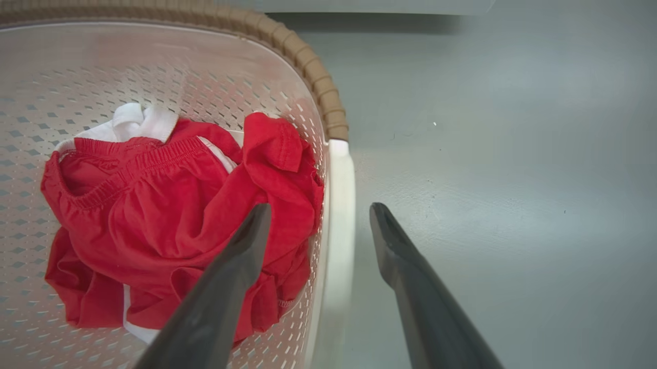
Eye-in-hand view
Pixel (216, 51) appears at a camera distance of 13.4 centimeters.
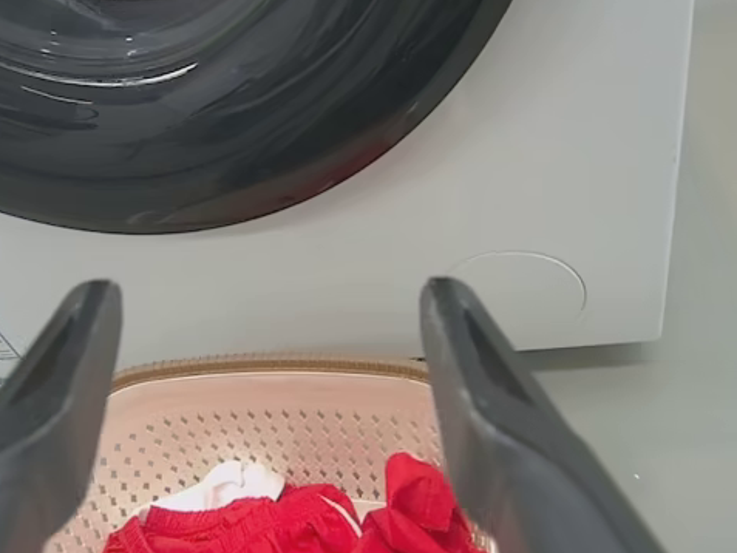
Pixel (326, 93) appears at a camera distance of 42.2 centimeters.
